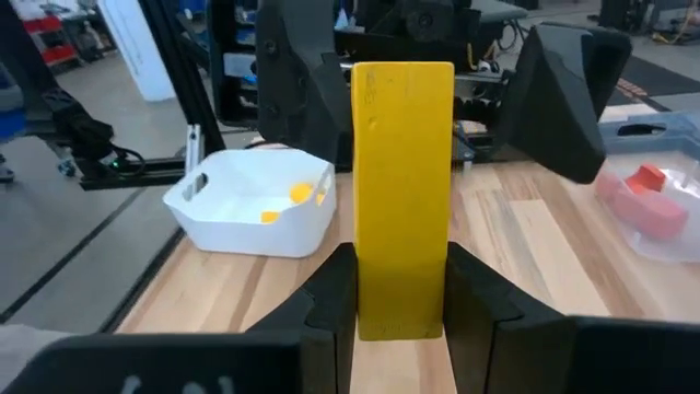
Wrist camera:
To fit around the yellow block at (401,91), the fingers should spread 2.4 cm.
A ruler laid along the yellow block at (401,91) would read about 7.2 cm.
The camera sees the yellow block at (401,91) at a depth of 8.5 cm.
